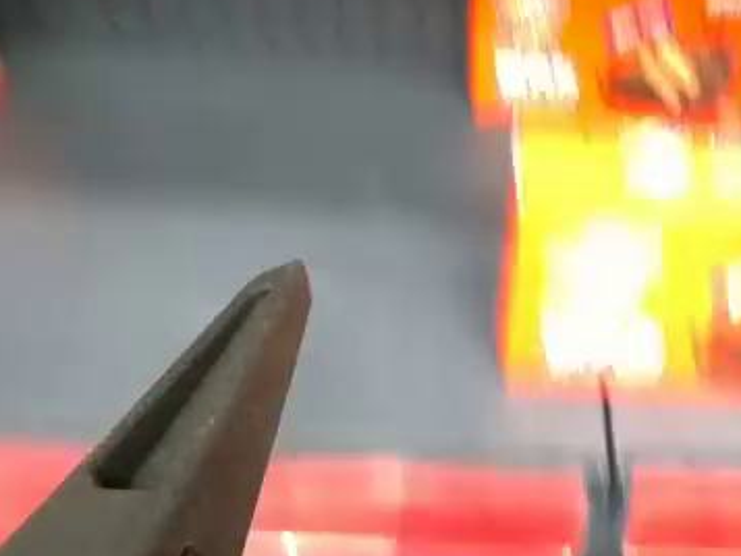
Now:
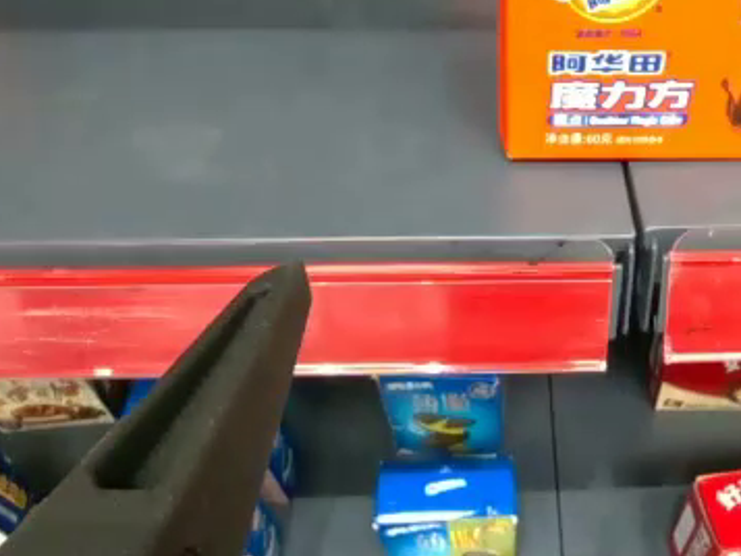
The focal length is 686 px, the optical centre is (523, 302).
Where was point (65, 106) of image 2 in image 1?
[116, 292]
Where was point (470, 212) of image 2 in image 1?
[468, 432]
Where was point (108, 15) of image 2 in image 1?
[158, 192]
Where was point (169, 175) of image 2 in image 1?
hidden
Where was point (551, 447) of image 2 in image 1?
hidden
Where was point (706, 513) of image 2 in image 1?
out of view
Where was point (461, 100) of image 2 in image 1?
[467, 308]
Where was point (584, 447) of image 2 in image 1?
hidden
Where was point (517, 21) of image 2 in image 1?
[521, 290]
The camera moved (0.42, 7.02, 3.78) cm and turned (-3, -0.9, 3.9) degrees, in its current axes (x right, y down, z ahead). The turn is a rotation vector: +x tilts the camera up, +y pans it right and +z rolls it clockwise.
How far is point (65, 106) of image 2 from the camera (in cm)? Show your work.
Same point in image 1: (116, 292)
Lens distortion: small
With the camera's turn undone = (116, 292) rotated by (3, 0.9, -3.9) degrees = (129, 283)
Shift in y = 283 - 106 = 177 px
Pixels from centre = 283 - 302 = -19 px
Depth = (focal length * move down - pixels from centre * move ahead) / shift = (686 * 7.02 - (-19) * 3.78) / 177 = (4815.72 - (-71.82)) / 177 = 4887.54 / 177 = 27.6 cm
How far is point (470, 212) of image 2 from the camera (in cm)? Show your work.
Same point in image 1: (468, 432)
Lens distortion: small
With the camera's turn undone = (468, 432) rotated by (3, 0.9, -3.9) degrees = (487, 398)
Shift in y = 398 - 212 = 186 px
Pixels from centre = 398 - 302 = 96 px
Depth = (focal length * move down - pixels from centre * move ahead) / shift = (686 * 7.02 - 96 * 3.78) / 186 = (4815.72 - 362.88) / 186 = 4452.84 / 186 = 23.9 cm
